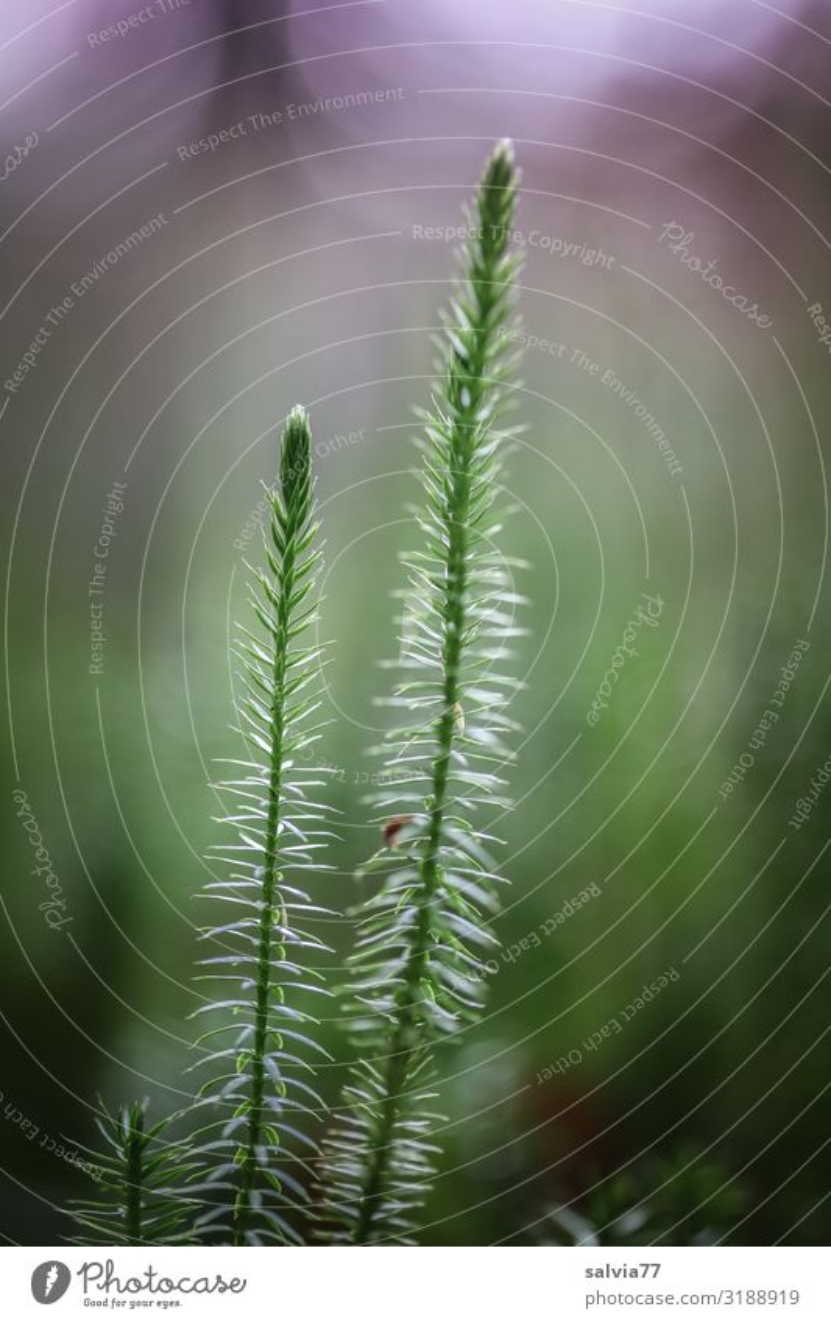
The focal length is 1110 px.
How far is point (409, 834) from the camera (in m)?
0.118
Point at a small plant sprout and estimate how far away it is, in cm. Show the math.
Location: (435, 765)
Edges: (373, 1241), (505, 142)
Apparent size = √((505 − 373)² + (1241 − 142)²) = 1107 px
Actual size ≈ 12.0 cm
Depth = focal length × actual size ÷ apparent size = 1110 × 12.0 ÷ 1107 = 12.0 cm
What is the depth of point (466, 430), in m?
0.106
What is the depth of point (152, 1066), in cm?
17.1
